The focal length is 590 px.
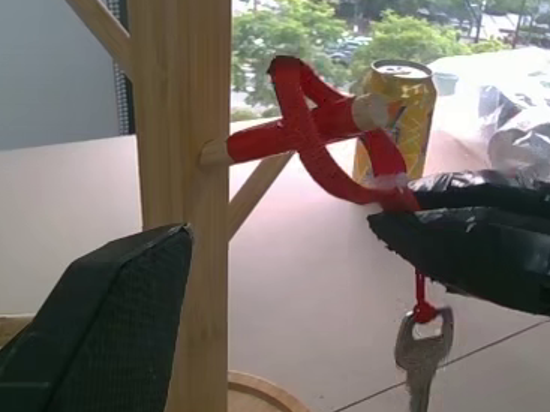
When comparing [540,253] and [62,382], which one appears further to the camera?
[540,253]

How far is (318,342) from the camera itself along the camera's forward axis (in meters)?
0.35

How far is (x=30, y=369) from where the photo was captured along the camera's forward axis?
0.06 metres

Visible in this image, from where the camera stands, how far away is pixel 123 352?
0.08m

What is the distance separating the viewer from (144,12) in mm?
166

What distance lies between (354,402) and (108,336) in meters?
0.26

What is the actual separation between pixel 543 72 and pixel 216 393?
1.719 feet

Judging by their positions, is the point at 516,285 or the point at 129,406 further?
the point at 516,285

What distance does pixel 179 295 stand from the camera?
9.9 centimetres

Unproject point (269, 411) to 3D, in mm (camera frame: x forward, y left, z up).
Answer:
(293, 2, -101)

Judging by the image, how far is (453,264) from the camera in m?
0.15

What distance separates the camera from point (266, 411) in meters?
0.29

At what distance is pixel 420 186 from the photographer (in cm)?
16.7

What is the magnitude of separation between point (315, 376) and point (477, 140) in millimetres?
367

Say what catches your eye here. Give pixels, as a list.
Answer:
- small key (418, 352)

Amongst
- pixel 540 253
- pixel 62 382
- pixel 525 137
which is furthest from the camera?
pixel 525 137

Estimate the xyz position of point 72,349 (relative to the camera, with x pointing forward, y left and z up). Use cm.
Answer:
(6.6, 2.1, -1.5)

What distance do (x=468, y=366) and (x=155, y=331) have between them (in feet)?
0.92
